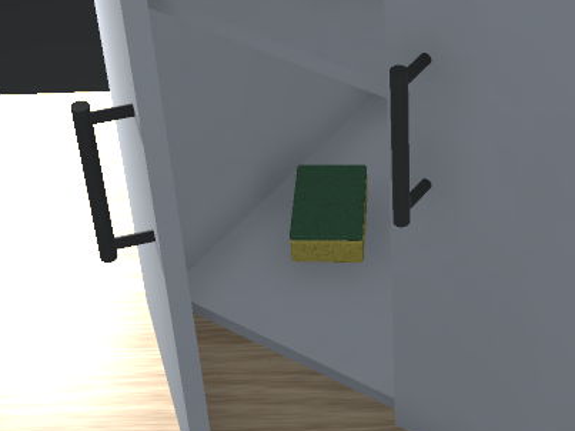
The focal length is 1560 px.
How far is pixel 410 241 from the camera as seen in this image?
1045 millimetres

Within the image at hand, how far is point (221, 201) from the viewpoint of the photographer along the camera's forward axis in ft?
4.316

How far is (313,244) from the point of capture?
129.4cm

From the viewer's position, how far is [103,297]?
1312 mm

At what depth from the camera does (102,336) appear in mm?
1279

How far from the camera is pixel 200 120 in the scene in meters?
1.244

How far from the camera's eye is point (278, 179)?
138.2 cm

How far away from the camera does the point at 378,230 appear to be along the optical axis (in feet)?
4.378

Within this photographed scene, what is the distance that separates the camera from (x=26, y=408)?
122.5 centimetres

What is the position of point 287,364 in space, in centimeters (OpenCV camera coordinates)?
(0.0, 11.9, 124.1)
